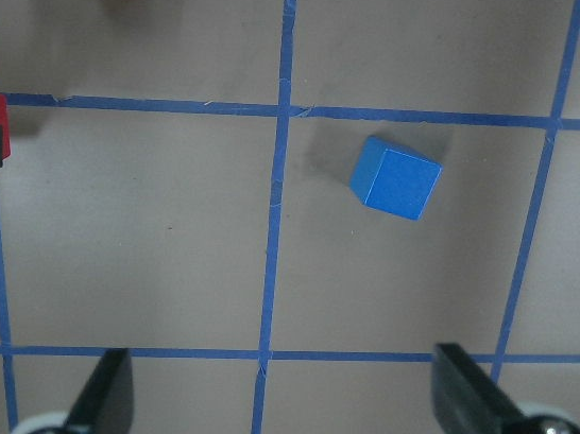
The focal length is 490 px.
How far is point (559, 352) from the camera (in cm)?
49.6
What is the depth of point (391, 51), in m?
0.41
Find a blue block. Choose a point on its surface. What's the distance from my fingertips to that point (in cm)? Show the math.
Where the fingertips would meet: pixel (278, 357), depth ≈ 16.0 cm
Blue block: pixel (395, 177), depth ≈ 38.2 cm
Forward = object depth − fingertip depth = 38.2 − 16.0 = 22.2 cm
Right of the fingertips ≈ 10.7 cm
Down from the fingertips ≈ -5.9 cm
Distance = √(forward² + right² + down²) = √(22.2² + 10.7² + (-5.9)²) = 25.3 cm
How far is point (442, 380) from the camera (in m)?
0.14
